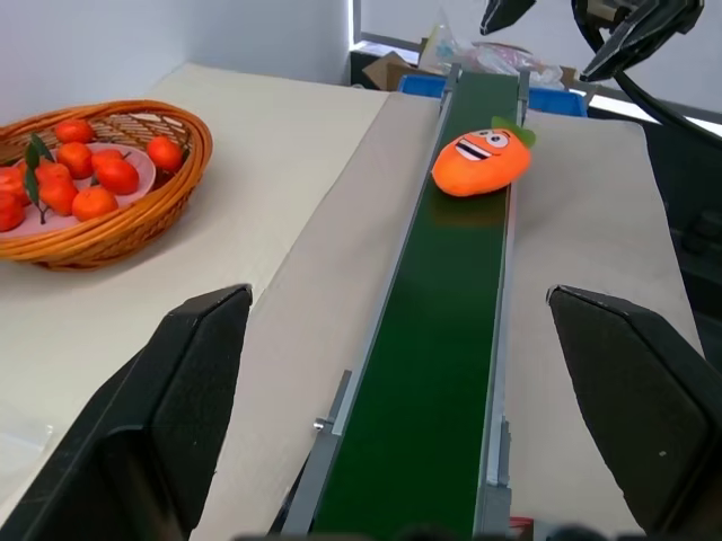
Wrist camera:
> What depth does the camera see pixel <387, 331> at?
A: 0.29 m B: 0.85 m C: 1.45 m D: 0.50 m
A
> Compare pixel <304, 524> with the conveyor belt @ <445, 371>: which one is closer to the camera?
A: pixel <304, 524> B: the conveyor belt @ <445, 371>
A
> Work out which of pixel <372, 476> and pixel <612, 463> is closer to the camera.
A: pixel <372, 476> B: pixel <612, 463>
B
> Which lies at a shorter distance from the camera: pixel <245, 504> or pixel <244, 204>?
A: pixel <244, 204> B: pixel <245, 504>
B
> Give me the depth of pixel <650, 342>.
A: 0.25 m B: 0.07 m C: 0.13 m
B
